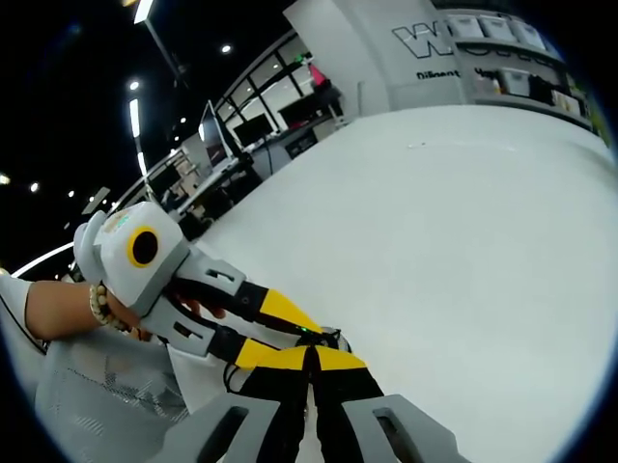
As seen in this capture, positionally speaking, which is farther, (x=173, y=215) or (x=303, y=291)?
(x=173, y=215)

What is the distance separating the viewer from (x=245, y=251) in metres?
0.33

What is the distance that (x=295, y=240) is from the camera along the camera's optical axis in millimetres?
283

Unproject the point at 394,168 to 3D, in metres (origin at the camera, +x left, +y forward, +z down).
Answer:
(-0.146, 0.322, -0.137)

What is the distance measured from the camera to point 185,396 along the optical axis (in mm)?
151

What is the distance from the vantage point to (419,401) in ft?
0.28

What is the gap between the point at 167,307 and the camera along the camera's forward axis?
12.2cm

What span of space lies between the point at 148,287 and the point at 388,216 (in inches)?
9.86

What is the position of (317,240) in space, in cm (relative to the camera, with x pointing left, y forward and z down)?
(-0.7, 26.1, -0.7)

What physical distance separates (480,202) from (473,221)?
0.04 meters

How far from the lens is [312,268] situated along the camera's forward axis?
8.90 inches

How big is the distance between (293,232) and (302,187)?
16.8 cm

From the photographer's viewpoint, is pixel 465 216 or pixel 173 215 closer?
pixel 465 216

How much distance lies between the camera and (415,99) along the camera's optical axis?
0.76m

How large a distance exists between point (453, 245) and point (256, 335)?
0.691 ft

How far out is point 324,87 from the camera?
179.1 centimetres
